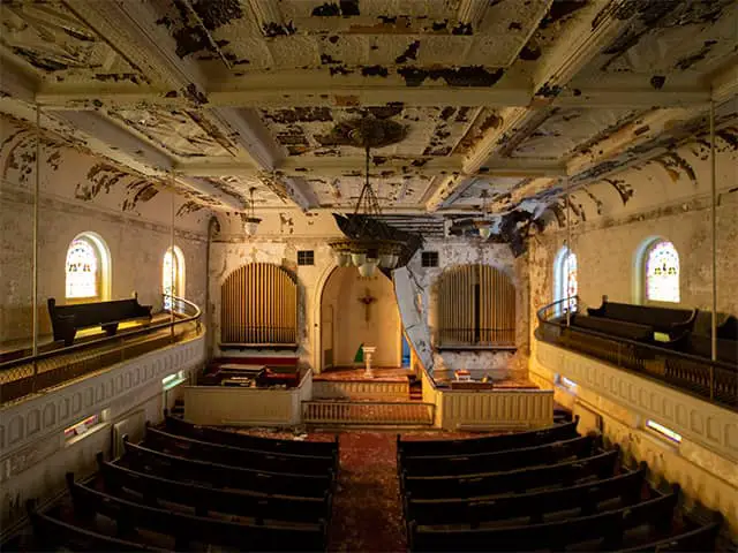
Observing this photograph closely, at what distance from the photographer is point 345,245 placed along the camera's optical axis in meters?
4.98

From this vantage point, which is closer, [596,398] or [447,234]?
[596,398]

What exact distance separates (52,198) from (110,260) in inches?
77.3

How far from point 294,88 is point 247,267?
10.7 metres

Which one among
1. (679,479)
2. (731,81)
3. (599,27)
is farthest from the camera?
(679,479)

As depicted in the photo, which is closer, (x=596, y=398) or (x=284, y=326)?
(x=596, y=398)

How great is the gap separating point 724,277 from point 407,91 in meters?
6.03

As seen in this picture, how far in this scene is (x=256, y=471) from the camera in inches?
232

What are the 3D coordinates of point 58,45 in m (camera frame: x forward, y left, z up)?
(3.44, 2.68, 2.00)

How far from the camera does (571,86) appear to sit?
4004 millimetres

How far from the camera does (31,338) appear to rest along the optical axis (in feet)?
22.1

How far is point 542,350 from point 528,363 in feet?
15.5

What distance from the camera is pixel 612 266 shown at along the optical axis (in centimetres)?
923

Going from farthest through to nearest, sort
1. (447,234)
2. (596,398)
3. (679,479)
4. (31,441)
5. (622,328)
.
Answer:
(447,234) > (596,398) > (622,328) > (679,479) > (31,441)

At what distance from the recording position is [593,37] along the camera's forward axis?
302 cm

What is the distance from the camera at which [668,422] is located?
215 inches

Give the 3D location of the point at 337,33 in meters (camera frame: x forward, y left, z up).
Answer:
(3.21, 0.25, 1.95)

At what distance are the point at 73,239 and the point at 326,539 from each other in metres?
7.17

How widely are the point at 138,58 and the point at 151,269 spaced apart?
806 centimetres

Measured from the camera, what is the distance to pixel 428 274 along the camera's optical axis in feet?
45.0

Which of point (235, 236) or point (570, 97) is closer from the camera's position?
point (570, 97)

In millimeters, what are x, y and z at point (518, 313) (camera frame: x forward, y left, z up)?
(13562, -5080, -1275)

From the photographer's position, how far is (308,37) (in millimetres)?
3295
